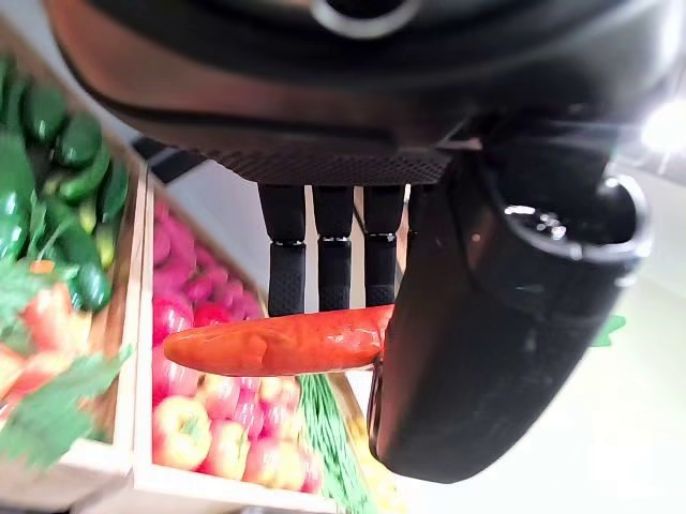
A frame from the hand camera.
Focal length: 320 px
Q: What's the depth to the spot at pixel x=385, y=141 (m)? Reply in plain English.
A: The depth of the spot at pixel x=385, y=141 is 0.06 metres.
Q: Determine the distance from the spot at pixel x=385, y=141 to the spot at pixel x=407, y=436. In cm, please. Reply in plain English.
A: The distance of the spot at pixel x=385, y=141 from the spot at pixel x=407, y=436 is about 7 centimetres.
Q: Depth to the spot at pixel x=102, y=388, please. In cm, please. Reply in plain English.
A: Along the camera's viewing axis, the spot at pixel x=102, y=388 is 26 centimetres out.
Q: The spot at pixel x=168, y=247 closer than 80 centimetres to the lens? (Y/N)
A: Y
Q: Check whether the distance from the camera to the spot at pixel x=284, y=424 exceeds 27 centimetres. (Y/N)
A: Y
